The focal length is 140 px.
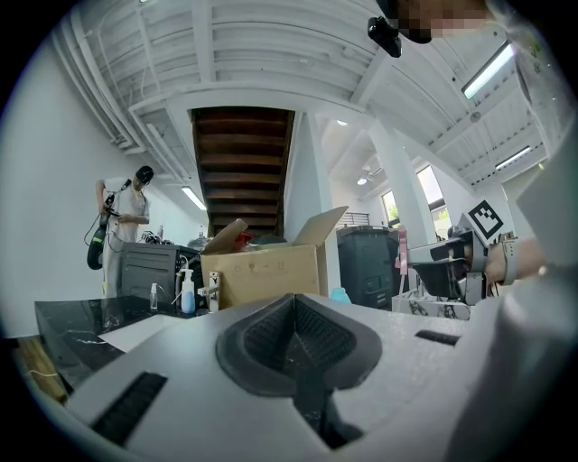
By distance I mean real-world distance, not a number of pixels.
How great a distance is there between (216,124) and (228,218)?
1528 millimetres

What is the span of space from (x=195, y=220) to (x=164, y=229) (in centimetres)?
127.5

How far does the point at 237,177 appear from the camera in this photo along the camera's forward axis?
1.847 meters

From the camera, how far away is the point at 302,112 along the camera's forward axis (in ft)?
4.249

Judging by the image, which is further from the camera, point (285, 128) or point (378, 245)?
point (285, 128)

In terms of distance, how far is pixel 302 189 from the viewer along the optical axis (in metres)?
1.422

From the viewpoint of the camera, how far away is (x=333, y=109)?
1.208 meters

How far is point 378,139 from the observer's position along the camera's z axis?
4.192 ft

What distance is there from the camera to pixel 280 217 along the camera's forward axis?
8.211ft

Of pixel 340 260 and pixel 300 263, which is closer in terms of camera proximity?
pixel 300 263

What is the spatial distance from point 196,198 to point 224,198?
1270 millimetres

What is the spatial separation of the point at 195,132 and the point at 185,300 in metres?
1.897

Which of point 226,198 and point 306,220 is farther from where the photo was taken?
point 226,198

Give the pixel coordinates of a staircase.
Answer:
(242, 163)

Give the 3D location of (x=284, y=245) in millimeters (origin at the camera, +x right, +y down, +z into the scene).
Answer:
(-50, 140, 1105)

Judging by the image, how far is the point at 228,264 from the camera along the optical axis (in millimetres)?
534

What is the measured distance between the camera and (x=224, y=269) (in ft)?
1.737

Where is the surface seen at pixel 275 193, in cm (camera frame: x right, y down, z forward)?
(-24.5, -57.4, 216.1)
